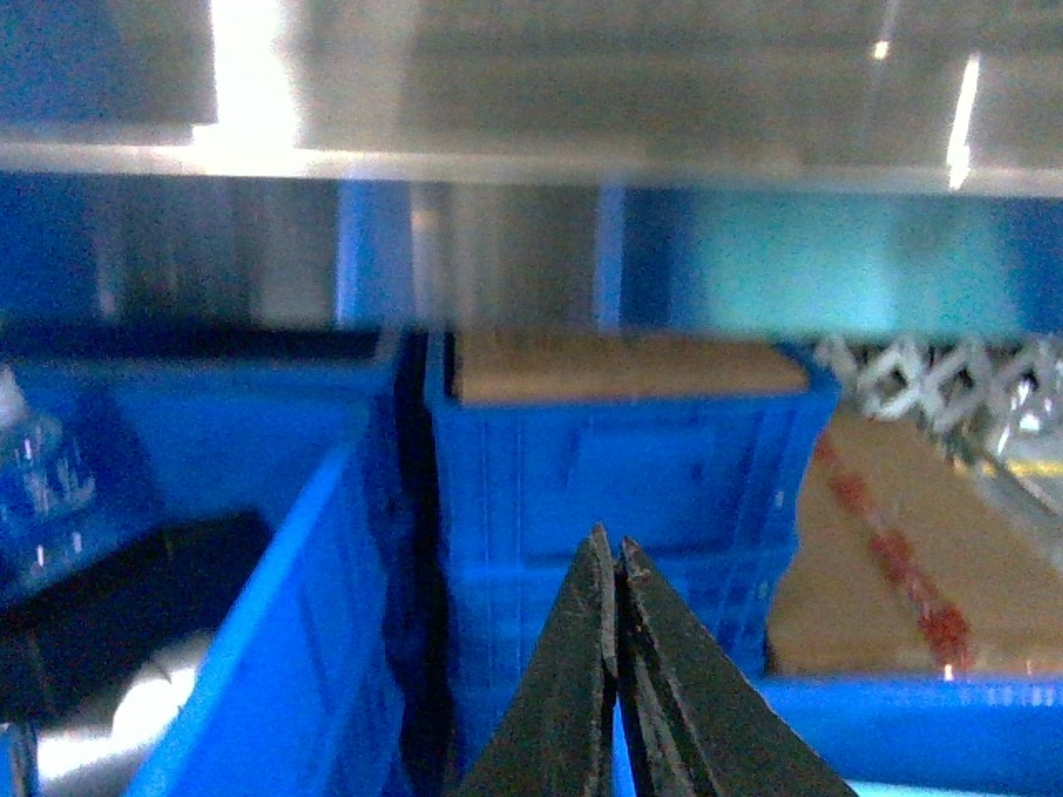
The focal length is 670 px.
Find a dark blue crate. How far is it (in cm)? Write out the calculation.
Position in the image: (691, 477)
Edge pixels: (437, 451), (804, 466)
Size in pixels = √((804 − 437)² + (466 − 451)²) = 367 px
Physical size ≈ 30.5 cm
Distance = focal length × physical size / size in pixels = 670 × 30.5 / 367 = 55.7 cm
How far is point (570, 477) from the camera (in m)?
0.534
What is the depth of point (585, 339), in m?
0.617
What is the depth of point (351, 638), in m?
0.479
